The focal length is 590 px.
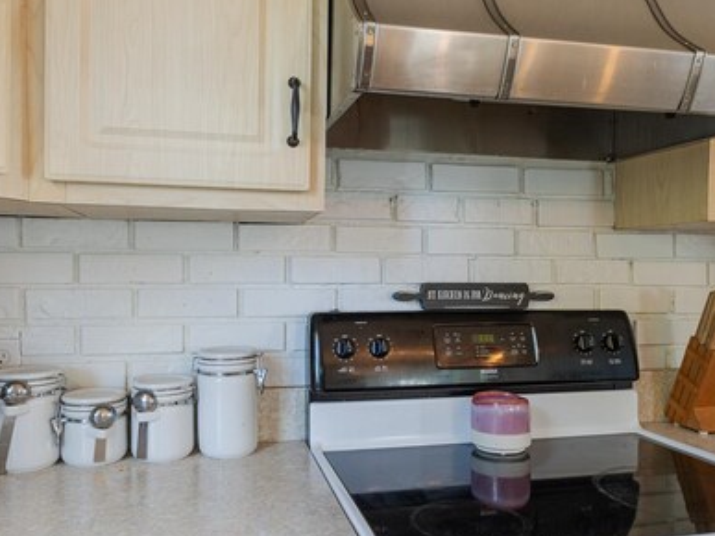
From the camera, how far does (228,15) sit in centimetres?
103

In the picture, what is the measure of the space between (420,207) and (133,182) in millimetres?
696

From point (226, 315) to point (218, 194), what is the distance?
0.39 metres

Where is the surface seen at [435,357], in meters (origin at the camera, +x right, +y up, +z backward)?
(0.18, -0.20, -1.33)

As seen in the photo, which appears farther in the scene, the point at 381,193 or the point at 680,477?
the point at 381,193

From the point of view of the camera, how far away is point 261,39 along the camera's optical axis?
3.43ft

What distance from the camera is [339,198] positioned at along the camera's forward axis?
1.40 metres

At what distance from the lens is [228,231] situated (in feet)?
4.43

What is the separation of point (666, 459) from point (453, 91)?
2.94 feet

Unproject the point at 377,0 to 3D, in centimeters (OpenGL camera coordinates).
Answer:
(3, 40, -91)

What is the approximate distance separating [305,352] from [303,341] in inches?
1.0

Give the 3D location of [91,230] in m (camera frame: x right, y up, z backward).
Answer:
(-0.57, 0.08, -1.28)

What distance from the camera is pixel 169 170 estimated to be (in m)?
1.00

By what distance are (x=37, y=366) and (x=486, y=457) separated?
37.7 inches

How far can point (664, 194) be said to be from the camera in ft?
4.53

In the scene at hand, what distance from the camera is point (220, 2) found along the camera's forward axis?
1.03 meters

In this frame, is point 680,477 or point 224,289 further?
point 224,289

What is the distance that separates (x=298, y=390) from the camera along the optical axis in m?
1.36

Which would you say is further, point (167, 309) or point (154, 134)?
point (167, 309)

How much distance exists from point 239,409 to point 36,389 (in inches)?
15.2

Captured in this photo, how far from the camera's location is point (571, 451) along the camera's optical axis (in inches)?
50.0
